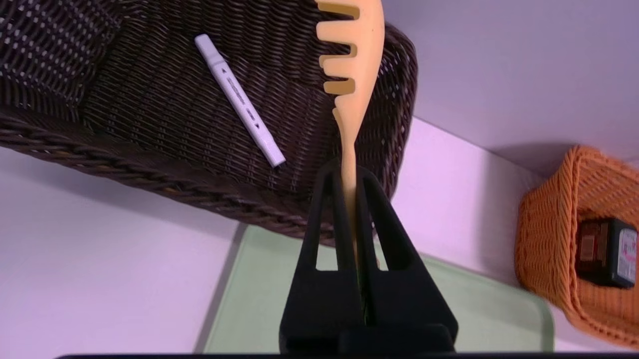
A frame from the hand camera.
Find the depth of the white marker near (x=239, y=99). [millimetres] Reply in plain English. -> 307 millimetres, roughly.
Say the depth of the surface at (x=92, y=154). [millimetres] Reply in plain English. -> 192 millimetres.
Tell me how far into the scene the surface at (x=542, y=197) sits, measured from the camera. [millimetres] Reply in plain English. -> I'd say 381 millimetres.
